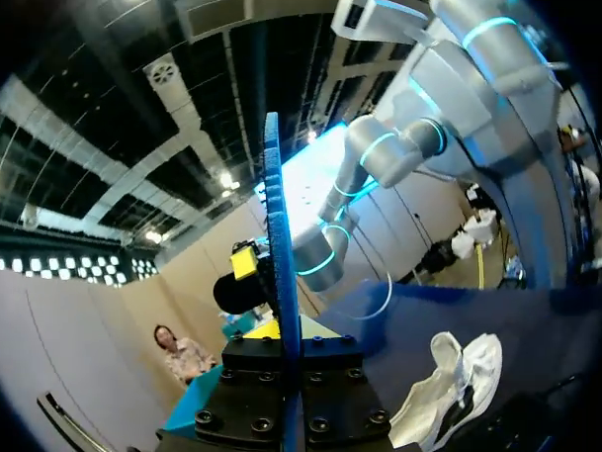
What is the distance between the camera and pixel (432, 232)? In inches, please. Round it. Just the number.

90

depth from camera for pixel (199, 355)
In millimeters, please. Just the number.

1530

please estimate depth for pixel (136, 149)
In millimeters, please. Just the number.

3066

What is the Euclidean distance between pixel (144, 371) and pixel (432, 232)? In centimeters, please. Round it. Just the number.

351

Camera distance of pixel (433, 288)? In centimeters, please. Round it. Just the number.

58

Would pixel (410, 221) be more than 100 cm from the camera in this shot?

Yes.

